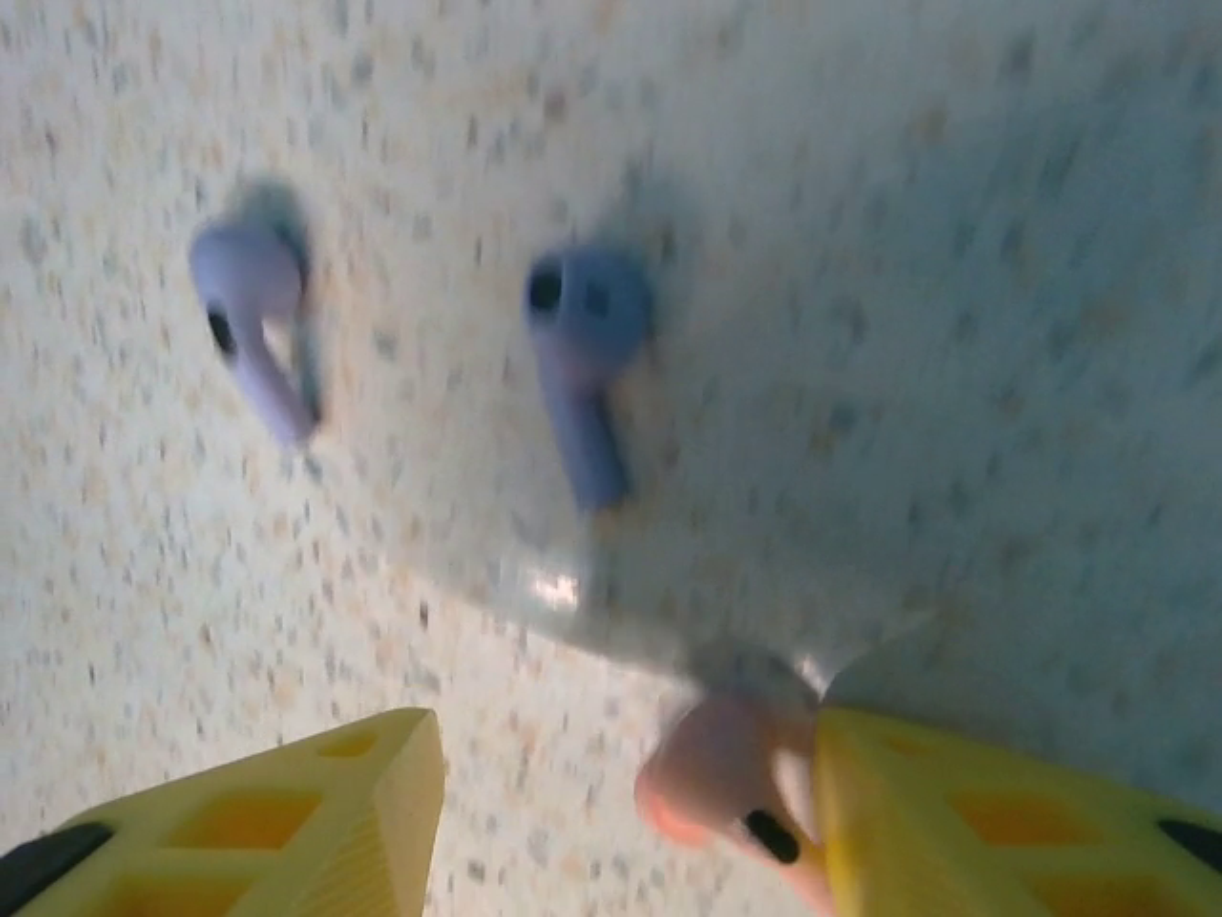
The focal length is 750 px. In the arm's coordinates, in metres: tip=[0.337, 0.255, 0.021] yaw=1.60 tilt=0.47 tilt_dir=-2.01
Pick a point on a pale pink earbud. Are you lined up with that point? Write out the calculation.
Pale pink earbud: pixel (736, 774)
Spot straight below the gripper: (655, 702)
Offset right in the picture ≈ 0.013 m
Offset up in the picture ≈ -0.002 m
Picture right, in the arm's axes = (cos(yaw), sin(yaw)) = (cos(1.60), sin(1.60)) = (-0.029, 1.000)
Picture up, in the arm's axes = (-sin(yaw), cos(yaw)) = (-1.000, -0.029)
Move = offset right × picture right + offset up × picture up = 0.013 × (-0.029, 1.000) + (-0.002) × (-1.000, -0.029) = (0.002, 0.013) m
Goal = tip + move = (0.337, 0.255) + (0.002, 0.013) = (0.339, 0.268) m
Distance to move = √(0.002² + 0.013²) = 0.013 m
Lined up (within 0.02 m)? 0.013 < 0.02, so yes
